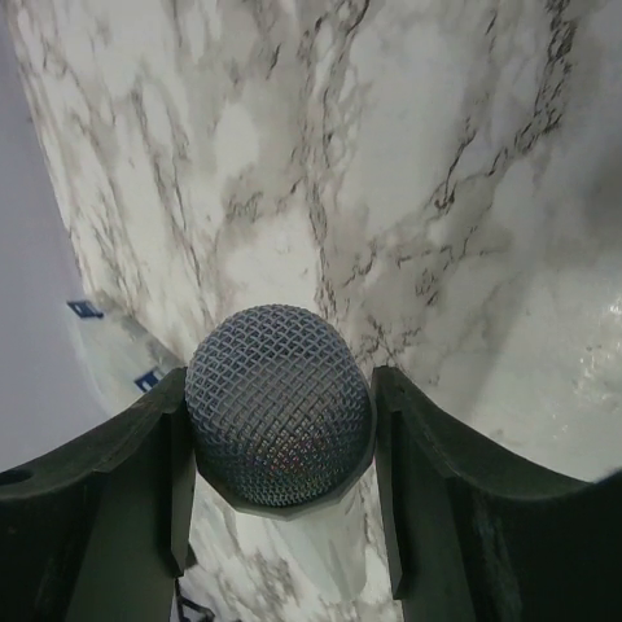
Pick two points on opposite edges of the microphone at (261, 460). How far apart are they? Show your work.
Actual span ≈ 4.0 cm
Opposite edges: (199, 471), (373, 441)
Apparent span = √((373 - 199)² + (471 - 441)²) = 177 px
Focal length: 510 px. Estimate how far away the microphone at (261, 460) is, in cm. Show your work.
Distance = focal length · actual span / apparent span = 510 · 4.0 / 177 = 11.5 cm
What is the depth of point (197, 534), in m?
0.68
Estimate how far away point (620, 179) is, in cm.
13.7
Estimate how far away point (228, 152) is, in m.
0.26
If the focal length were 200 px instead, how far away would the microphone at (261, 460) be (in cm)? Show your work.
Distance = focal length · actual span / apparent span = 200 · 4.0 / 177 = 4.5 cm
